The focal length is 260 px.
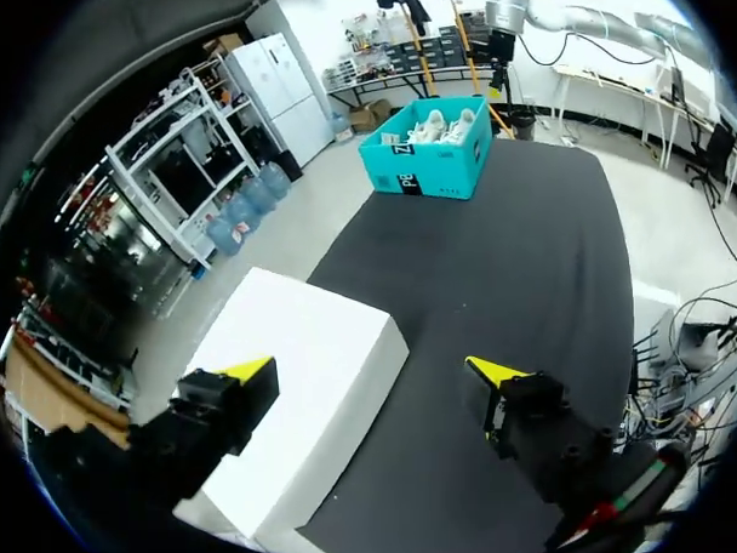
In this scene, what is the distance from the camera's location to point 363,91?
310.0 cm

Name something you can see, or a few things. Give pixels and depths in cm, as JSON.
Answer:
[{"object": "shoebox", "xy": [429, 163], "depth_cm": 55.1}, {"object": "white box", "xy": [302, 398], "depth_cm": 27.2}]

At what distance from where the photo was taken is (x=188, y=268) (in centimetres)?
246.9

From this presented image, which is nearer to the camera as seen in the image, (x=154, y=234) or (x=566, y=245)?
(x=566, y=245)

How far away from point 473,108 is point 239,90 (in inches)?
111.04

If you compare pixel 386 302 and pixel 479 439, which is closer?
pixel 479 439

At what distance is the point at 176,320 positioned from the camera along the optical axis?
208.1 cm

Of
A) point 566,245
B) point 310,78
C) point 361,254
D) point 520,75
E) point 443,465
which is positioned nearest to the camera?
point 443,465

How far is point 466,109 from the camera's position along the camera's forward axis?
649 mm

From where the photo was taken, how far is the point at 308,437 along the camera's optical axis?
0.240 metres

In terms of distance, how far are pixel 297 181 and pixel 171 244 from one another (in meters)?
1.713

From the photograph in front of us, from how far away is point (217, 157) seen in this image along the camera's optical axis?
2.202m

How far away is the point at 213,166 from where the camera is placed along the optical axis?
2197 millimetres

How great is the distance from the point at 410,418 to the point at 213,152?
9.974 feet

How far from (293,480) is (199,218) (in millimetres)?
2972

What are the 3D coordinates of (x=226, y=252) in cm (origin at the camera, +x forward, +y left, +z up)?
(233.4, 146.8, 23.5)

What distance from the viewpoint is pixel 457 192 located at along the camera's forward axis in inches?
22.88

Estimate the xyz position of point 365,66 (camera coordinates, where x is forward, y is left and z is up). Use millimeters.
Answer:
(2617, 47, 2876)
